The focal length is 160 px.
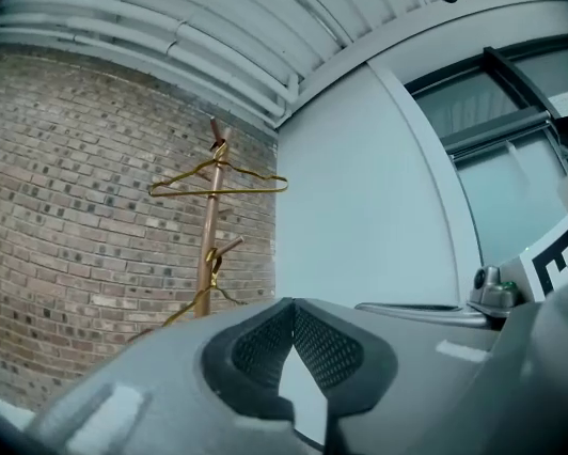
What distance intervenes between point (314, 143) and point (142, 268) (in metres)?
1.283

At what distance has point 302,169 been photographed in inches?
44.10

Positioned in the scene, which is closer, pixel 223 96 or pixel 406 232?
pixel 406 232

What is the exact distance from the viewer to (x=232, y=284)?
900 mm

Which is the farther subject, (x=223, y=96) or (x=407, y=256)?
(x=223, y=96)

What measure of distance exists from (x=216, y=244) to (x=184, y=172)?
459 mm

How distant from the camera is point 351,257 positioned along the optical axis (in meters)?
0.739

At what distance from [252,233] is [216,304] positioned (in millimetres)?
496

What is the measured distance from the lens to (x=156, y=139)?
2.375 feet

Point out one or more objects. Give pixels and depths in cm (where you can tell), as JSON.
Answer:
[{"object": "coat rack", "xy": [208, 246], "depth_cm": 34.8}, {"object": "brick wall", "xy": [74, 198]}, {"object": "gold wire clothes hanger", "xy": [220, 179]}]

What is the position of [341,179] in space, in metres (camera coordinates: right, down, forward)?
(0.324, -0.270, 0.861)

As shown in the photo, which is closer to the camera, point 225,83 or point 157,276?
point 157,276

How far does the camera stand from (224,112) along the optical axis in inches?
43.09

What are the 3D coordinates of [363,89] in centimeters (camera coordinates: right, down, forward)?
(53.7, -94.1, 81.3)

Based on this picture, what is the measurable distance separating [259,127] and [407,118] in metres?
1.184

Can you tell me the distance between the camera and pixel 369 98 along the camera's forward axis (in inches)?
30.39

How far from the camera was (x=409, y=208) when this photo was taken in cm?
57.2

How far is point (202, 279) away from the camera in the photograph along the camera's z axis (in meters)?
0.323
